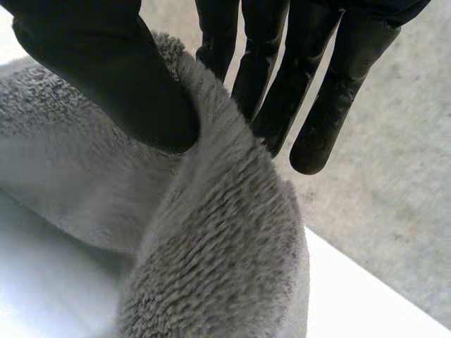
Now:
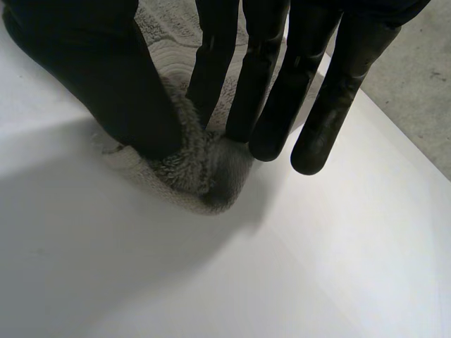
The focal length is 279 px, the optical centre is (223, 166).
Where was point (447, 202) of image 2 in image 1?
out of view
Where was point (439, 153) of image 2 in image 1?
[430, 305]
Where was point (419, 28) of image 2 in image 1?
[371, 202]
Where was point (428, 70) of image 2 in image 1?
[391, 233]
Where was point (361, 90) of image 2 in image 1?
[341, 253]
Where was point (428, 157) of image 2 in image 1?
[422, 309]
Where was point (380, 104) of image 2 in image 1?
[362, 264]
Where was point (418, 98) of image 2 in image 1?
[392, 257]
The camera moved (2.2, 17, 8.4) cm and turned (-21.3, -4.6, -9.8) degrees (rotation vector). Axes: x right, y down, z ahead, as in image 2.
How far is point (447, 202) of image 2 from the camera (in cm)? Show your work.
Match in image 1: out of view, so can't triangulate
Depth ≈ 41.9 cm
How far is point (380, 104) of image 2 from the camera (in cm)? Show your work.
Match in image 1: (362, 264)
Lens distortion: small
Corrected for the turn = (362, 264) rotated by (21.3, 4.6, 9.8) degrees = (370, 182)
Disparity in y = 182 - 104 = 78 px
Pixels from centre = 182 - 166 = 16 px
Depth = (focal length * move down - pixels from centre * move ahead) / disparity = (279 * 17 - 16 * 8.4) / 78 = (4743 - 134.4) / 78 = 4608.6 / 78 = 59.1 cm
